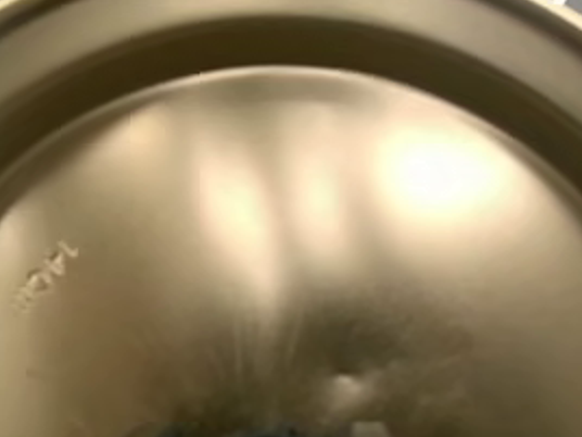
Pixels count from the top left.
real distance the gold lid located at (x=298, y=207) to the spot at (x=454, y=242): 2.8 centimetres
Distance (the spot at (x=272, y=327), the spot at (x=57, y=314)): 3.7 centimetres
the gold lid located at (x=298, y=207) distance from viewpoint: 14.6 centimetres
